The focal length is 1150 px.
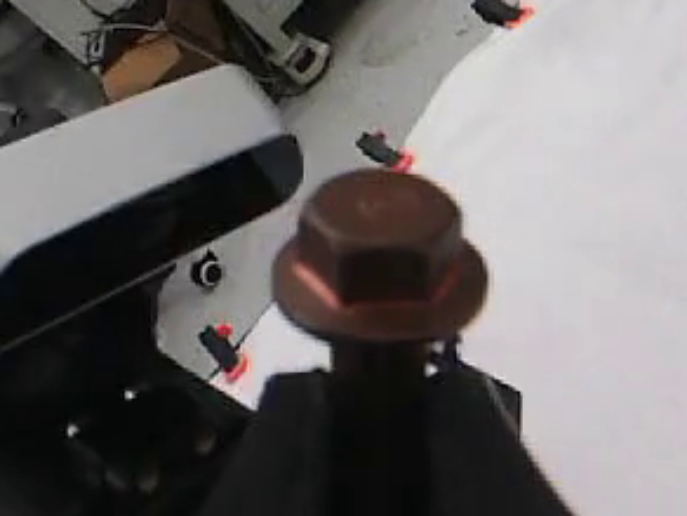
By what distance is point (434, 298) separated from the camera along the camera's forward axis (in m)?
0.097

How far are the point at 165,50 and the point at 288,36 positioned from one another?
0.947 ft

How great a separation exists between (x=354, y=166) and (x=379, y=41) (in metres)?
0.370

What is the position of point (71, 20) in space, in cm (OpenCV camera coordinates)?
(-70.2, -61.0, 294.9)

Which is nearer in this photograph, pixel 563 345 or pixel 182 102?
pixel 182 102

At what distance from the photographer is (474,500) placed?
9.3 centimetres

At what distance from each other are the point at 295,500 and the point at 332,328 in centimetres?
1.4

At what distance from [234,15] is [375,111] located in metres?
0.464

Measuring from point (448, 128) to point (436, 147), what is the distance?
0.051 feet

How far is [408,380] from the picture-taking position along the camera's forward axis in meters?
0.102

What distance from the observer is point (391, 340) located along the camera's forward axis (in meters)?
0.096

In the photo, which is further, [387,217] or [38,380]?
[38,380]

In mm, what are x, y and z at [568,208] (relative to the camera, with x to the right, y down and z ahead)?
(124, -27, 639)

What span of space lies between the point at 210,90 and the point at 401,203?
0.074m

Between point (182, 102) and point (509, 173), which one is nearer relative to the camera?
point (182, 102)

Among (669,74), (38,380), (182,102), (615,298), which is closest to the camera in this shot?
(182,102)

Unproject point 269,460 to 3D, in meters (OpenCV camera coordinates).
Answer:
(-0.006, 0.016, 0.098)

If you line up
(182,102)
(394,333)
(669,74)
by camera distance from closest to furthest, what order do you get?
(394,333) → (182,102) → (669,74)

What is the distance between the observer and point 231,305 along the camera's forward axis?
2360mm

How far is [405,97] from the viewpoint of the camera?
7.629ft

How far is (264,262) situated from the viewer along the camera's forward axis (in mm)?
2355

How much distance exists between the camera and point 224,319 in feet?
7.690

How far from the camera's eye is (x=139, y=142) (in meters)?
0.156
